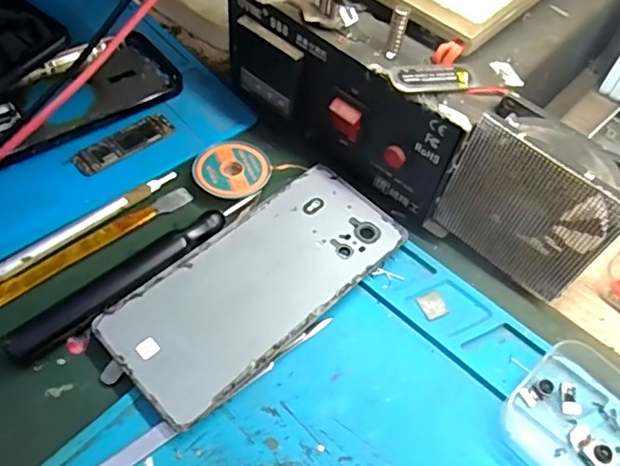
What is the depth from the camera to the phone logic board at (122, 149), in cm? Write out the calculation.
Edge pixels: (77, 168), (167, 120)
Actual size parallel to the image plane ≈ 6.3 cm
Apparent size = √((167 - 77)² + (168 - 120)²) = 102 px
Focal length ≈ 540 px
Distance = focal length · actual size / apparent size = 540 · 6.3 / 102 = 33.4 cm
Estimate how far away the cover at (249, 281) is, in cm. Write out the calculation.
Edge pixels: (133, 383), (366, 198)
Actual size parallel to the image plane ≈ 15.7 cm
Apparent size = √((366 - 133)² + (383 - 198)²) = 298 px
Distance = focal length · actual size / apparent size = 540 · 15.7 / 298 = 28.4 cm
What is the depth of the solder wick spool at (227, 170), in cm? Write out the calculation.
Edge pixels: (191, 170), (273, 170)
Actual size parallel to the image plane ≈ 4.9 cm
Apparent size = 273 - 191 = 82 px
Distance = focal length · actual size / apparent size = 540 · 4.9 / 82 = 32.3 cm
